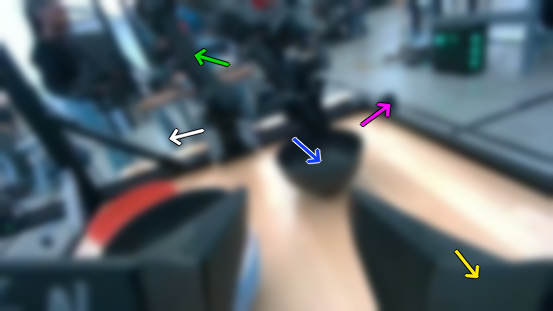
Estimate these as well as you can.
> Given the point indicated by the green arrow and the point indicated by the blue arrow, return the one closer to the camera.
The point indicated by the blue arrow.
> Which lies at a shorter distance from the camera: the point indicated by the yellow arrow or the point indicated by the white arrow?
The point indicated by the yellow arrow.
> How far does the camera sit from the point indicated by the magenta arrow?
70.3 cm.
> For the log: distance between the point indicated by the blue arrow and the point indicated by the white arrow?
185.3 cm.
